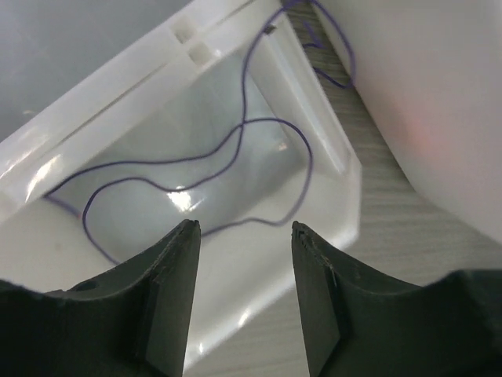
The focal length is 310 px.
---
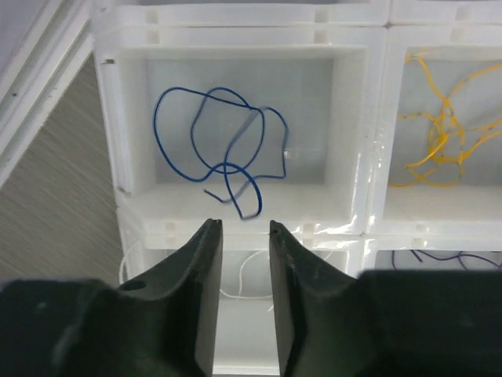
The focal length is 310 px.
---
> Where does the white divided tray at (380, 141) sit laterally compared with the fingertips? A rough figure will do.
78 millimetres to the right
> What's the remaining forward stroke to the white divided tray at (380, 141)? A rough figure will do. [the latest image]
approximately 52 millimetres
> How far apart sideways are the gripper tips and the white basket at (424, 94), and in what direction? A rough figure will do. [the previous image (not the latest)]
77 millimetres to the right
